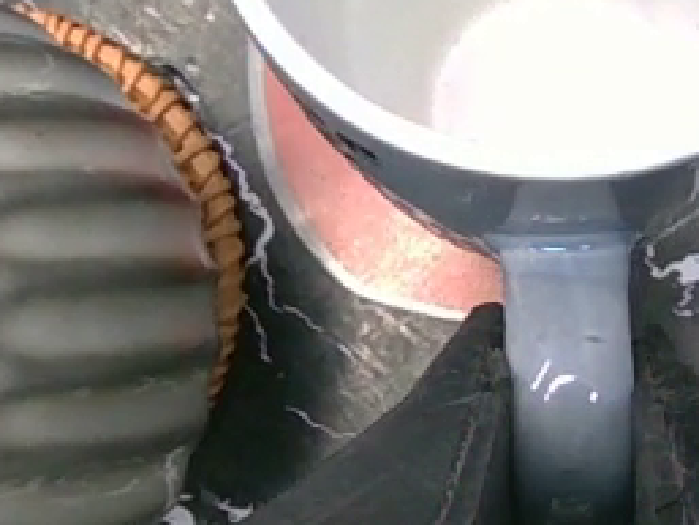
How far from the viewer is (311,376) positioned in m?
0.210

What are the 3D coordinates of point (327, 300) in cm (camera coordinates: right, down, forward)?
(-0.3, 0.6, 21.0)

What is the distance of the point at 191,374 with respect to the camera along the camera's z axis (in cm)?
16.9

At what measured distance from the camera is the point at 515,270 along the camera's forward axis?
0.124 metres

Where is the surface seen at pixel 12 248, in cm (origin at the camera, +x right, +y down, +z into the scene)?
(-3.5, -0.2, 13.6)

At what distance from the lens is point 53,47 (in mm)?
167

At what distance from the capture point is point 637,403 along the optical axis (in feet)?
0.364

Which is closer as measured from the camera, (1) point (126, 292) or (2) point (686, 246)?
(1) point (126, 292)

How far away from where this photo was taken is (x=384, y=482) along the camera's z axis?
0.094m

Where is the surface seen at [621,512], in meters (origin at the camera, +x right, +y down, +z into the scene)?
(0.029, 0.027, 0.126)

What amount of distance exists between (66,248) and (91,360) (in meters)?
0.013

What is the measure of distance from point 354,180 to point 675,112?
0.068 meters

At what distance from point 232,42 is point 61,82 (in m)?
0.061

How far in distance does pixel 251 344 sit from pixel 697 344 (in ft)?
0.253

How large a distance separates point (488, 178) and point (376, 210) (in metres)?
0.101

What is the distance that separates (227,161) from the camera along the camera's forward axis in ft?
0.703

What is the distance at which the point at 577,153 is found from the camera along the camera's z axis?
0.105 metres

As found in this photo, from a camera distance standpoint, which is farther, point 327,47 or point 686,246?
point 686,246

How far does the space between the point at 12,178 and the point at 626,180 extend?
71mm

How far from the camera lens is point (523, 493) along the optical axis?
12.0 centimetres
